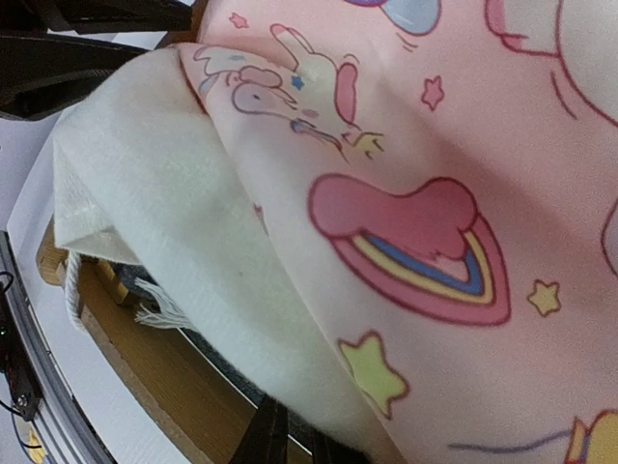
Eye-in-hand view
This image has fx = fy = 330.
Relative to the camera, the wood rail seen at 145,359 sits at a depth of 126mm.
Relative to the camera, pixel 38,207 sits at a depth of 340mm.
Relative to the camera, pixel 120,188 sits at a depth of 76mm.
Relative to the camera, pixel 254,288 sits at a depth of 70mm.
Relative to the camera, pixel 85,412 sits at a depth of 251mm.
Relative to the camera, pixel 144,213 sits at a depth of 75mm.
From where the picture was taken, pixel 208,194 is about 76mm away.
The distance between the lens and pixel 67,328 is 277mm.
